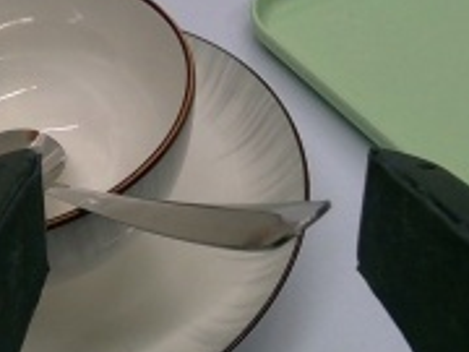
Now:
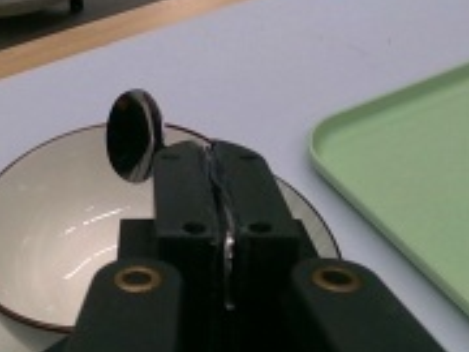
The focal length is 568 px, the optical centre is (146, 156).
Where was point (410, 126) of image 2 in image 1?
out of view
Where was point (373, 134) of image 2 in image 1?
[325, 2]
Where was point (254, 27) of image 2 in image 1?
out of view
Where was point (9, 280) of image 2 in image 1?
out of view
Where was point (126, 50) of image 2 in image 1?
out of view
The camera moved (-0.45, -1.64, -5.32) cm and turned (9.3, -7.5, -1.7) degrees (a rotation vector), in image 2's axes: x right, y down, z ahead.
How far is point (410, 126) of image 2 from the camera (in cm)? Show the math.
Same point in image 1: out of view, so can't triangulate
Estimated depth: about 34.6 cm
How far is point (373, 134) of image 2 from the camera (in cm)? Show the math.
Same point in image 1: (325, 2)
Lens distortion: small
Corrected for the turn = (325, 2) rotated by (-9.3, 7.5, 1.7) degrees = (407, 99)
Disparity in y = 99 - 134 = -35 px
Pixels from centre = 99 - 156 = -57 px
Depth = (focal length * move down - pixels from centre * move ahead) / disparity = (568 * (-1.64) - (-57) * (-5.32)) / (-35) = (-931.52 - 303.24) / (-35) = -1234.76 / (-35) = 35.3 cm
